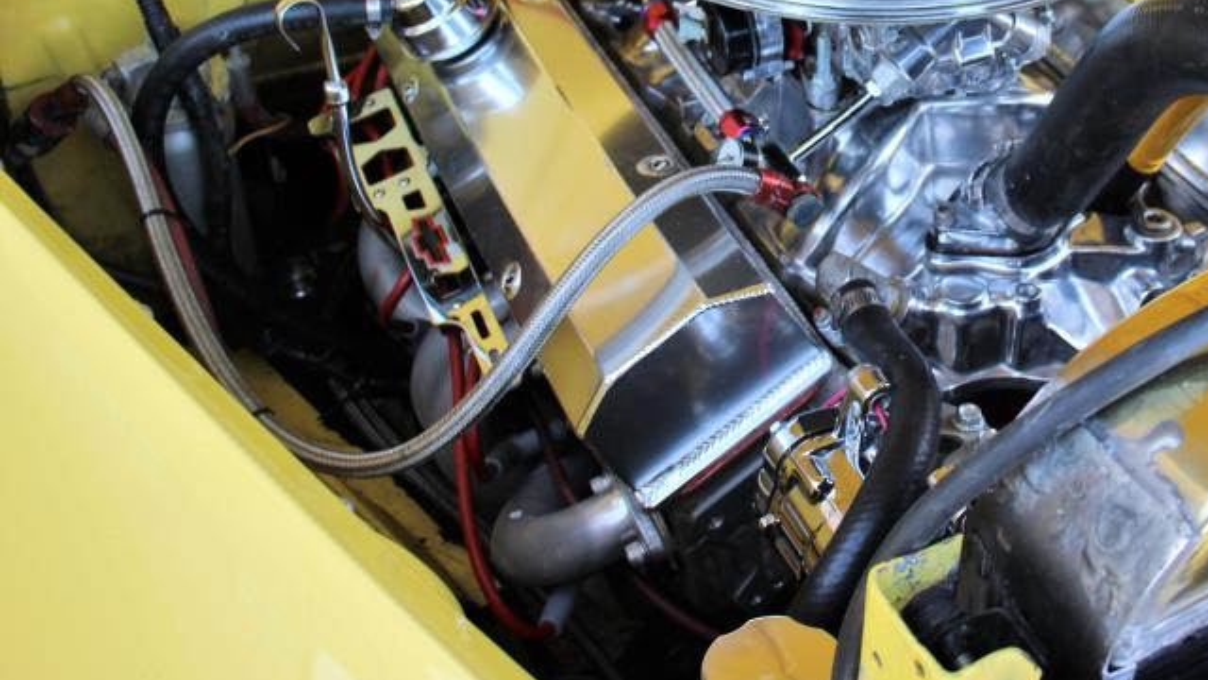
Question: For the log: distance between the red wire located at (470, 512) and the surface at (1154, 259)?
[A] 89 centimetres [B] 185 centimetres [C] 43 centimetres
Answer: C

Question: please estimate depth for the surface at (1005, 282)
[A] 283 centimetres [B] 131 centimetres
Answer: B

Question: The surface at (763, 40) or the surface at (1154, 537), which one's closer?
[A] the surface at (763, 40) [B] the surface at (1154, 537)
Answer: B

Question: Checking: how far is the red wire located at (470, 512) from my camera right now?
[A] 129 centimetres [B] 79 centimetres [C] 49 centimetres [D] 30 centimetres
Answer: A

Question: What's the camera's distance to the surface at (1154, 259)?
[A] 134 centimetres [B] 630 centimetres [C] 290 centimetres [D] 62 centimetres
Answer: A

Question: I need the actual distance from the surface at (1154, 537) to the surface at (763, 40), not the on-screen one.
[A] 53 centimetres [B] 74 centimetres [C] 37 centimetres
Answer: A

